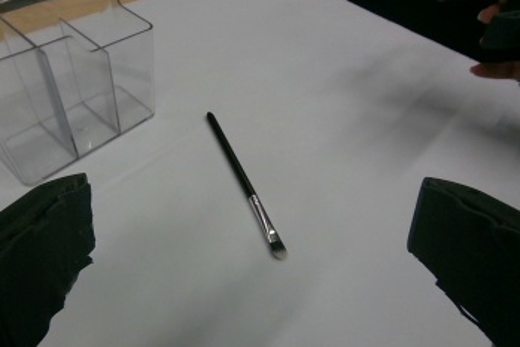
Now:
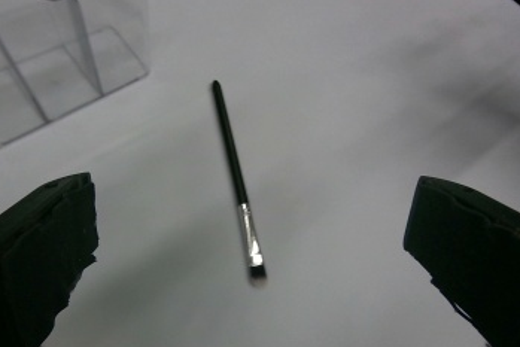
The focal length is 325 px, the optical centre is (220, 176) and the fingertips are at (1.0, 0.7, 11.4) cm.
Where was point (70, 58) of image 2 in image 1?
[90, 111]
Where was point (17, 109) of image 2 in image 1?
[52, 151]
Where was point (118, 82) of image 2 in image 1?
[130, 123]
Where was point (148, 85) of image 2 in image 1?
[155, 123]
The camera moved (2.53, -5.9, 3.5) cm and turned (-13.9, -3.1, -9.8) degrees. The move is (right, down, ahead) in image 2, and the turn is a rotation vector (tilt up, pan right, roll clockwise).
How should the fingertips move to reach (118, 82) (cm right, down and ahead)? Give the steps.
Same point in image 1: (130, 123)
Lens distortion: small
Corrected for the turn = (130, 123) rotated by (13.9, 3.1, 9.8) degrees = (160, 24)
Parallax in y = 24 - 82 = -58 px
Pixels from centre = 24 - 176 = -152 px
Depth = (focal length · move down - pixels from centre · move ahead) / parallax = (325 · (-5.9) - (-152) · 3.5) / (-58) = (-1917.5 - (-532)) / (-58) = -1385.5 / (-58) = 23.9 cm
Right of the camera = (x - centre x) · depth / focal length = (118 - 220) · 23.9 / 325 = -7.5 cm
Down from the camera = (y - centre y) · depth / focal length = (82 - 176) · 23.9 / 325 = -6.9 cm
From the fingertips = (right, down, depth) - fingertips = (-7.5, -6.9, 23.9) - (1.0, 0.7, 11.4) = (-8.5, -7.6, 12.5) cm
Is that point where the fingertips would close? no
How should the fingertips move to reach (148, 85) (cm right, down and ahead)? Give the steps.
Same point in image 1: (155, 123)
Lens distortion: small
Corrected for the turn = (155, 123) rotated by (13.9, 3.1, 9.8) degrees = (186, 28)
Parallax in y = 28 - 85 = -57 px
Pixels from centre = 28 - 176 = -148 px
Depth = (focal length · move down - pixels from centre · move ahead) / parallax = (325 · (-5.9) - (-148) · 3.5) / (-57) = (-1917.5 - (-518)) / (-57) = -1399.5 / (-57) = 24.6 cm
Right of the camera = (x - centre x) · depth / focal length = (148 - 220) · 24.6 / 325 = -5.4 cm
Down from the camera = (y - centre y) · depth / focal length = (85 - 176) · 24.6 / 325 = -6.9 cm
From the fingertips = (right, down, depth) - fingertips = (-5.4, -6.9, 24.6) - (1.0, 0.7, 11.4) = (-6.4, -7.6, 13.2) cm
Is that point where the fingertips would close? no
